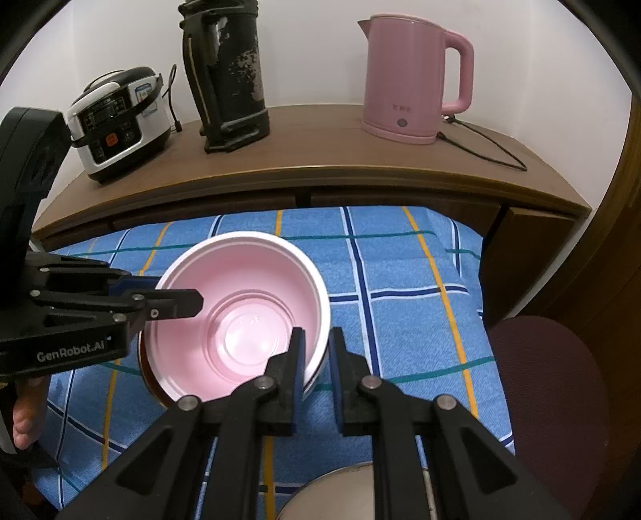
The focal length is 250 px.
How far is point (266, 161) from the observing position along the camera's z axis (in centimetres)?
29.7

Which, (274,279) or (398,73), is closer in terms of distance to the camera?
(274,279)

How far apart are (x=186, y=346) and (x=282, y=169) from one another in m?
0.230

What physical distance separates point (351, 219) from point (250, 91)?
254 millimetres

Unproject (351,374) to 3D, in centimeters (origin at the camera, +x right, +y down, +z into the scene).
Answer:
(1.4, 3.8, 8.5)

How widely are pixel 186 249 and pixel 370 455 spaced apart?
0.908 ft

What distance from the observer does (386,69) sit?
10.65 inches

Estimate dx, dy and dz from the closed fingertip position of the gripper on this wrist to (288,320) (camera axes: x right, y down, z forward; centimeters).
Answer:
(-1.9, -0.3, 4.3)

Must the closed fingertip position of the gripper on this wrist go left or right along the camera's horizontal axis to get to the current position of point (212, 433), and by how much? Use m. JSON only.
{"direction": "left", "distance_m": 0.034}

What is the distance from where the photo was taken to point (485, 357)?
0.168m

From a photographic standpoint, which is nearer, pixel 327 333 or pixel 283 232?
pixel 327 333

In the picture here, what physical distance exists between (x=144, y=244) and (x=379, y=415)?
1.088ft

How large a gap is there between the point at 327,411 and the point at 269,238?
127 millimetres

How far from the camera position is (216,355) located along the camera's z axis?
0.528 ft

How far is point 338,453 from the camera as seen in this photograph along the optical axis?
135 mm

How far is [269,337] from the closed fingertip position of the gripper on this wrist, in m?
0.054

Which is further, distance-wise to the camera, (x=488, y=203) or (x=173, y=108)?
(x=173, y=108)

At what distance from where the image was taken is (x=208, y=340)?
6.47 inches

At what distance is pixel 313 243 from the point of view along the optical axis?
0.259 meters

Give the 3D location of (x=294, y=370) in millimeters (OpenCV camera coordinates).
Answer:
(-7, 37, 87)

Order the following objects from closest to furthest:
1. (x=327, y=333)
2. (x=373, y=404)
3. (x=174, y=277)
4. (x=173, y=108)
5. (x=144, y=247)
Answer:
(x=373, y=404), (x=327, y=333), (x=174, y=277), (x=144, y=247), (x=173, y=108)

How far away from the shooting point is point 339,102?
53.4 cm

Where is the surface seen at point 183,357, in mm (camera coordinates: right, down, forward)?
(-87, 57, 140)

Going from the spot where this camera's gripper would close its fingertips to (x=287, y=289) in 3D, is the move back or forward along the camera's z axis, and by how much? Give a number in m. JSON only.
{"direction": "forward", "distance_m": 0.038}

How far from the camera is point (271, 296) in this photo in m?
0.177

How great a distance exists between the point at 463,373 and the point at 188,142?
56.2 cm

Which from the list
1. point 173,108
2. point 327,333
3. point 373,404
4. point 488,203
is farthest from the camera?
point 173,108
